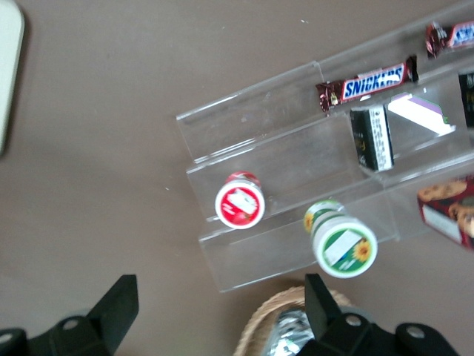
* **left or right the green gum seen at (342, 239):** right
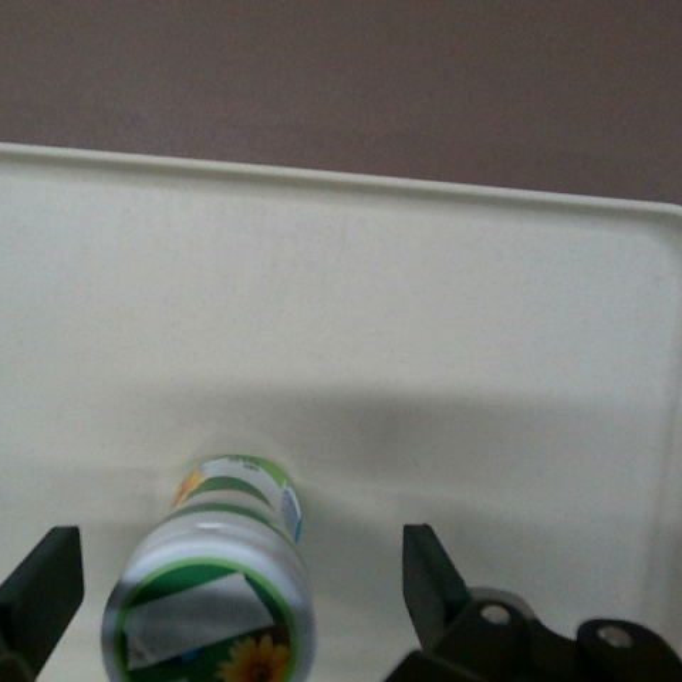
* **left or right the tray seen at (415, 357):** right
